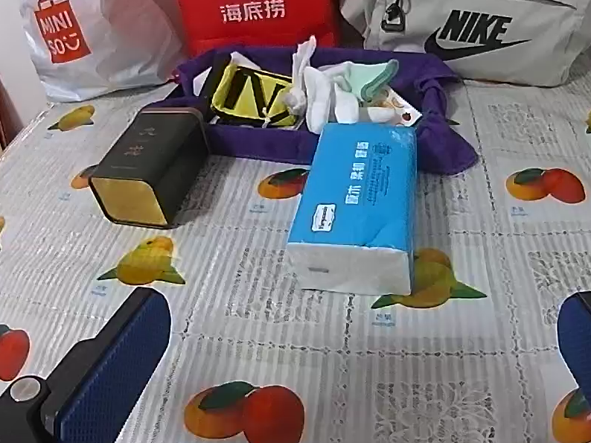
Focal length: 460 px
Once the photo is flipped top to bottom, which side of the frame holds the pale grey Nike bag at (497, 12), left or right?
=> right
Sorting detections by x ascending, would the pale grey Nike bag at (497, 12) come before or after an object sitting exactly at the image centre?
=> after
